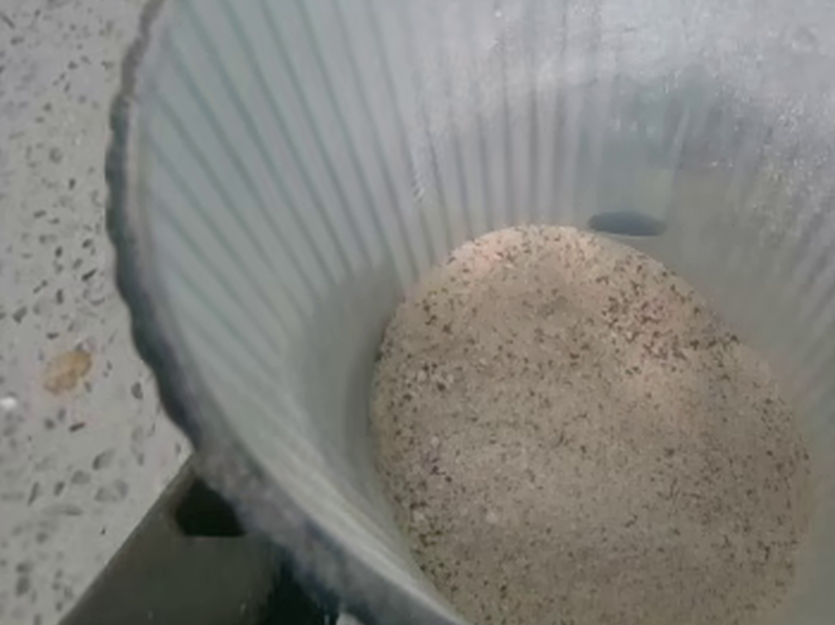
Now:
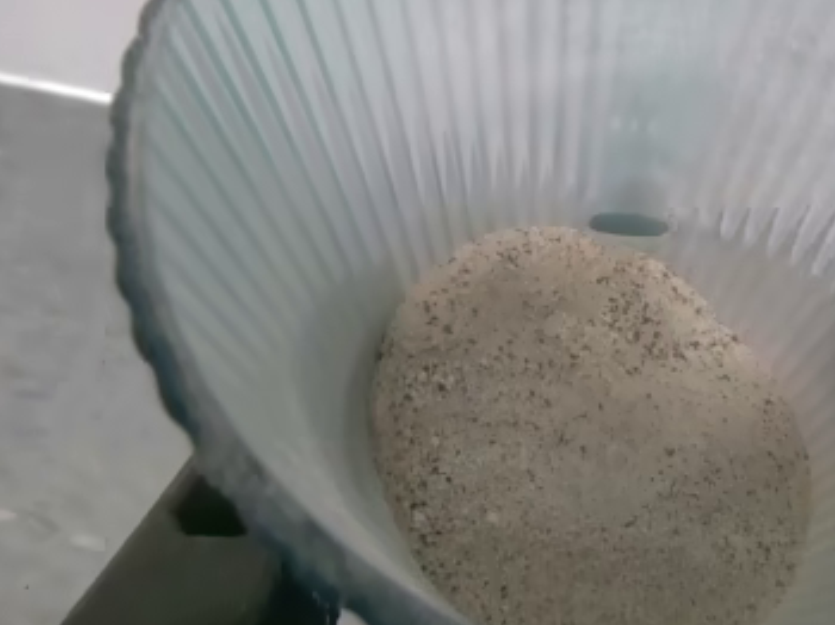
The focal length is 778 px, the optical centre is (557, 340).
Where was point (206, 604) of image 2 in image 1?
on the gripper
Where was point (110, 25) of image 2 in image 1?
out of view
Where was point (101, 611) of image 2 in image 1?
on the gripper
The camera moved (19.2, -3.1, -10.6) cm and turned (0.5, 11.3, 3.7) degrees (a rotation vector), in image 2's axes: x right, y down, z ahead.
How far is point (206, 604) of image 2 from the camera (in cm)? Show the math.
Match in image 1: it moves with the camera, so can't triangulate
Depth by eye ~ 7.3 cm
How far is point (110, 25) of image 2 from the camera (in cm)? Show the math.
Match in image 1: out of view, so can't triangulate
Depth by eye ~ 33.4 cm
